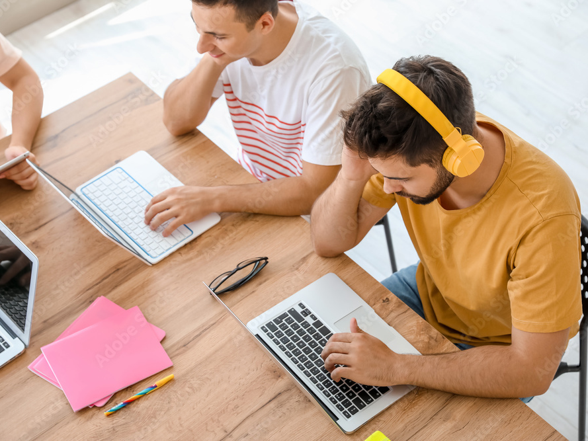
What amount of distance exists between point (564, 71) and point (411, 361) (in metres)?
2.42

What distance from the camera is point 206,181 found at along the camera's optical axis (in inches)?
61.3

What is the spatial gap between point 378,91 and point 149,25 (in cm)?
277

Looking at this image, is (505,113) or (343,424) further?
(505,113)

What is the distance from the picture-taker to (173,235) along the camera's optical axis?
1.45 metres

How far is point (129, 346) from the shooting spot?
1.26 meters

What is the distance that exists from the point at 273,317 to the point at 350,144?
0.42 metres

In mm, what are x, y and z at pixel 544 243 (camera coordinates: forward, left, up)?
(1092, -487, -45)

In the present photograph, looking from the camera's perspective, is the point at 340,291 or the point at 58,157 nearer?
the point at 340,291

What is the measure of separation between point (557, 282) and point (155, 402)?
0.84 metres

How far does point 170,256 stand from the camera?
1.42 m

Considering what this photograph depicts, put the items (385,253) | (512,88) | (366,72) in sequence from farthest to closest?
(512,88) > (385,253) > (366,72)

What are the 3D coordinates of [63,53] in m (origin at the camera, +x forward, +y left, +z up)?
(3.38, 1.37, 0.99)

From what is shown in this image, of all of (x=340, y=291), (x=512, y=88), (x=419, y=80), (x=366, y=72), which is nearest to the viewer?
(x=419, y=80)

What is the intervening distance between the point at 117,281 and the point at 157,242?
5.4 inches

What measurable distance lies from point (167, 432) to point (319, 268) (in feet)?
1.63

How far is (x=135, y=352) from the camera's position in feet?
4.11

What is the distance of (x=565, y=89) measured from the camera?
2.88 metres

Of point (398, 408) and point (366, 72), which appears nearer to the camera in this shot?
point (398, 408)

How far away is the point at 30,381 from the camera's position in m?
1.23

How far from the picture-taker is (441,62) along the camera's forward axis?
1106 millimetres

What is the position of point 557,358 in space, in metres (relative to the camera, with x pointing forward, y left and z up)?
(1.10, -0.51, -0.27)

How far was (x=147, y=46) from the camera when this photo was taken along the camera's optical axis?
336 cm
